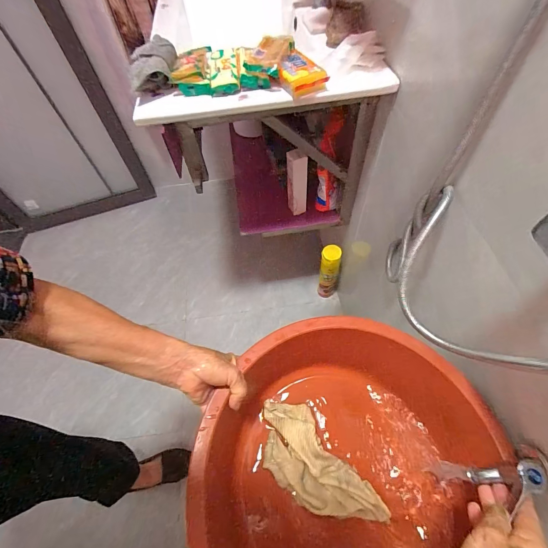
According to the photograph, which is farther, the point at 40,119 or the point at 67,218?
the point at 67,218

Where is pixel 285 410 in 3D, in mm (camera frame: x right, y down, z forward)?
(19, 214, 469)

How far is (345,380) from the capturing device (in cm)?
51.4

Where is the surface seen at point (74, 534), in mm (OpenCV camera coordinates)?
(-570, 745, 852)

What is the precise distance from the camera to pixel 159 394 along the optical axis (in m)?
1.05

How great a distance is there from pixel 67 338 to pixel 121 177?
4.324 feet

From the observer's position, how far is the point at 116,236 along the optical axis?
144.9cm

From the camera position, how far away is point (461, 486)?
0.41m

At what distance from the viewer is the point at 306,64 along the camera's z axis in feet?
1.71

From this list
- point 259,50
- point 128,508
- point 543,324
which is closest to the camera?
point 543,324

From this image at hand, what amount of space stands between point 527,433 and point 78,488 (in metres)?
0.78

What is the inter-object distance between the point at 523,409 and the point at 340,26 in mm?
758

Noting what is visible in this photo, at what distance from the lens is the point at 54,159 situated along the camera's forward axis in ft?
4.32

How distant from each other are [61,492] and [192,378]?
18.98 inches

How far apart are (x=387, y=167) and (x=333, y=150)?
0.471 feet

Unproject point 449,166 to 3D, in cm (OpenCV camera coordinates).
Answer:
(23.3, -14.3, 39.6)

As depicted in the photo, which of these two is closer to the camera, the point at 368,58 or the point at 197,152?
the point at 368,58

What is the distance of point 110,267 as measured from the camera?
52.43 inches

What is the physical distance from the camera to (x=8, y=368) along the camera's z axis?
111.2 cm

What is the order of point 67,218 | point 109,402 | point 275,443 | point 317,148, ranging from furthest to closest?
point 67,218 → point 109,402 → point 317,148 → point 275,443

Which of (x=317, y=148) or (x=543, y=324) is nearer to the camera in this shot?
(x=543, y=324)

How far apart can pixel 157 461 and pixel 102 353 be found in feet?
2.52

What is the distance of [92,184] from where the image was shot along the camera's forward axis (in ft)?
4.68
